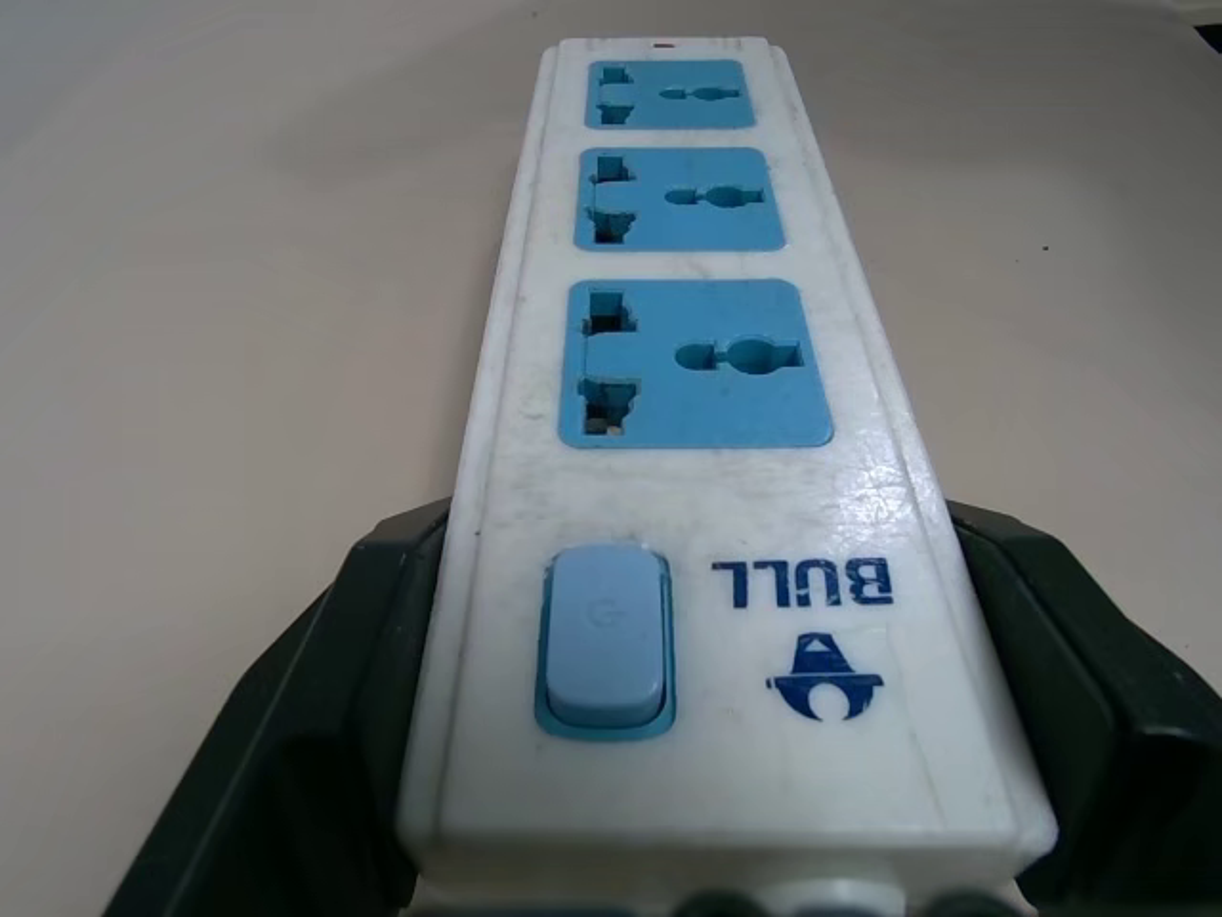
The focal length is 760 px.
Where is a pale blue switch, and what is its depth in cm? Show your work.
Location: (606, 642)
Opposite edges: (605, 543), (605, 738)
Size in the image = 738 - 543 = 195 px
Physical size: about 1.8 cm
Distance = focal length * physical size / size in the image = 760 * 1.8 / 195 = 7.0 cm
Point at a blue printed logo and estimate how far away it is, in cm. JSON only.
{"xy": [825, 673], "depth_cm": 7.0}
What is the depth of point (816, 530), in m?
0.079
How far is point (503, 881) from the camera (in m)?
0.066
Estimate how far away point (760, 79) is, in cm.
15.4
